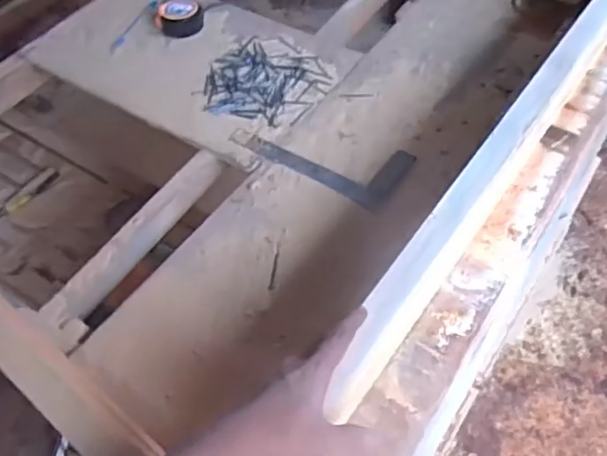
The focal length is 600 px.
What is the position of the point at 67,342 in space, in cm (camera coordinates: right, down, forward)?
(-27.4, 13.2, 71.4)

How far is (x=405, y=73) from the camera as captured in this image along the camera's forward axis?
0.937 meters

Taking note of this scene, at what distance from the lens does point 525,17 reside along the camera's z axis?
3.268 feet

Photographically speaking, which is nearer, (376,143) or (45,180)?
(376,143)

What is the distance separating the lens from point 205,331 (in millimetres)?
686

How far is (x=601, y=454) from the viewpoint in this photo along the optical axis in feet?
4.451

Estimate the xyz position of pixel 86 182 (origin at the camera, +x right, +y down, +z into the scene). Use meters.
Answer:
(-0.477, -0.101, 1.330)

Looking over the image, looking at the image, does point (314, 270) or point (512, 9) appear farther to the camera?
point (512, 9)

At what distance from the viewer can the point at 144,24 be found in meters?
1.078

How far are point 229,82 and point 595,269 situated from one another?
1180 mm

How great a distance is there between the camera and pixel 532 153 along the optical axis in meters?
0.757

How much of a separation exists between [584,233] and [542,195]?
1.114 metres

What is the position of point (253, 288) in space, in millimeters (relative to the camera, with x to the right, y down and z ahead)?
(-59, 71, 715)

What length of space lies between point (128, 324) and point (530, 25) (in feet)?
2.560

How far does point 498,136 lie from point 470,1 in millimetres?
477

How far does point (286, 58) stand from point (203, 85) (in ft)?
0.478

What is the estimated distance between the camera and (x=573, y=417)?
1.414 meters

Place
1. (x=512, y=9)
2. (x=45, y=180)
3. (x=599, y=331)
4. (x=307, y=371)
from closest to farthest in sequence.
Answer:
(x=307, y=371)
(x=512, y=9)
(x=45, y=180)
(x=599, y=331)

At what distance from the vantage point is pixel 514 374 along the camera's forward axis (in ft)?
4.869

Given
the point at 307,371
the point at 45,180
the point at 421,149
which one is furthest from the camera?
the point at 45,180

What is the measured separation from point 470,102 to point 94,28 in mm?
681

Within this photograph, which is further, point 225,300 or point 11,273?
point 11,273

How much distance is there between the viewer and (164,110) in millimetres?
939
